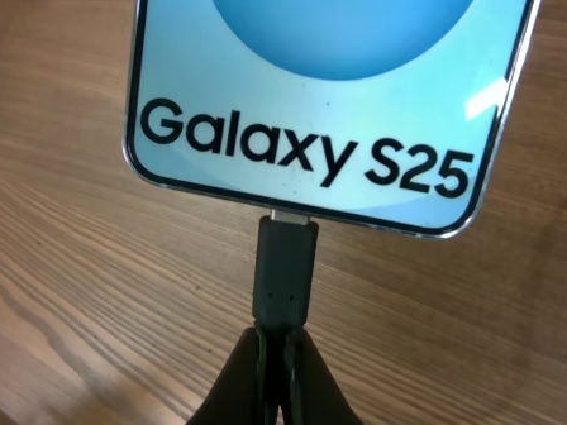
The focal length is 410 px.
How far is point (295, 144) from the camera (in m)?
0.073
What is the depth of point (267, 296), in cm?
8.4
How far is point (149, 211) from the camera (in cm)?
39.5
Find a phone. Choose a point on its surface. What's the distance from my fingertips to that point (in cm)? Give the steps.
Where the fingertips would meet: pixel (276, 346), depth ≈ 9.5 cm
Phone: pixel (324, 77), depth ≈ 7.0 cm
Forward = object depth − fingertip depth = 7.0 − 9.5 = -2.5 cm
Right of the fingertips ≈ 0.8 cm
Down from the fingertips ≈ -5.5 cm
Total distance = √(forward² + right² + down²) = √((-2.5)² + 0.8² + (-5.5)²) = 6.1 cm
